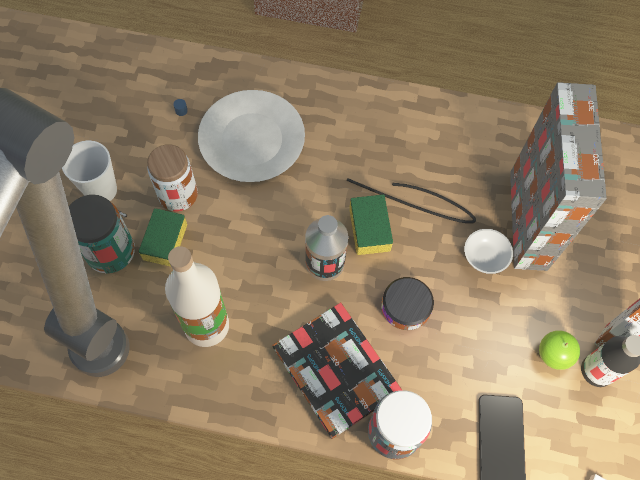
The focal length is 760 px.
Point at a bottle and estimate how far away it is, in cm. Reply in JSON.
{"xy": [612, 360], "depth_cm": 114.1}
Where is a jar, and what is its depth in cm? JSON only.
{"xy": [101, 234], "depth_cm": 117.6}
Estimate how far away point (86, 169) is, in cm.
133.9
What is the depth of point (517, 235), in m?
1.31
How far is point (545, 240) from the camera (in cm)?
120.4
